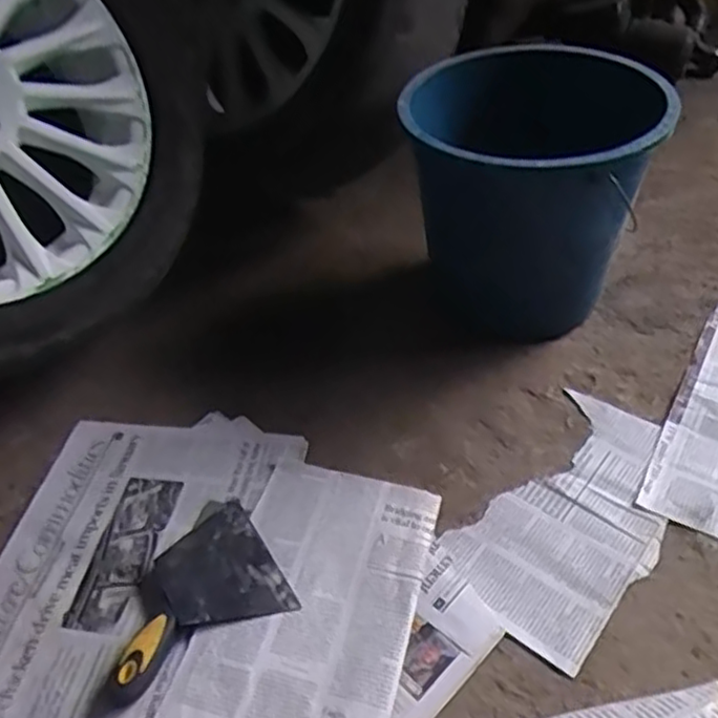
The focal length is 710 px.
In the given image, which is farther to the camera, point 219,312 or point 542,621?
point 219,312

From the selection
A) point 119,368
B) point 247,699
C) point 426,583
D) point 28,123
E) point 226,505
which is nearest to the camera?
point 247,699

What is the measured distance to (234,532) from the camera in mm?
706

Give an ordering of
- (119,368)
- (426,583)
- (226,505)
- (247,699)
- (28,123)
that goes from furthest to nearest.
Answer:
(119,368) > (28,123) > (226,505) > (426,583) > (247,699)

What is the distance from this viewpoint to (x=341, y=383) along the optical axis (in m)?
0.889

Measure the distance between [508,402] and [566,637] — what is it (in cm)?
28.0

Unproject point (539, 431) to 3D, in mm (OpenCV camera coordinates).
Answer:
(200, 81, 786)

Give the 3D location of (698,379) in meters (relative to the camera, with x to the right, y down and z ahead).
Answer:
(0.393, 0.024, 0.819)

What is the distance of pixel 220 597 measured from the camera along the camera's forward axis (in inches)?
25.49

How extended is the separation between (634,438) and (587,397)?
2.95 inches

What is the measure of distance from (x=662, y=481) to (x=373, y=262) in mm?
588

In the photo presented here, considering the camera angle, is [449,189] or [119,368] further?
[119,368]

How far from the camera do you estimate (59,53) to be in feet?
2.588

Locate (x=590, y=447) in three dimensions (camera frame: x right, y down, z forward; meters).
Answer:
(0.250, 0.096, 0.766)

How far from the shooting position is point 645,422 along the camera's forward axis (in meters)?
0.786

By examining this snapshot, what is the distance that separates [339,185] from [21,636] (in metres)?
0.671

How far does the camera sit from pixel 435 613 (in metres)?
0.635

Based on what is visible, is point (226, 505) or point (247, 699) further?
point (226, 505)

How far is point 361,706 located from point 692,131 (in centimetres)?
113.7

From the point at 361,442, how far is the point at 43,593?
0.351 m

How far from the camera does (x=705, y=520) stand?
2.268 ft

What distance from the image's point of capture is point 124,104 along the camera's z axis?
2.925ft

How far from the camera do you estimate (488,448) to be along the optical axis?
2.530ft
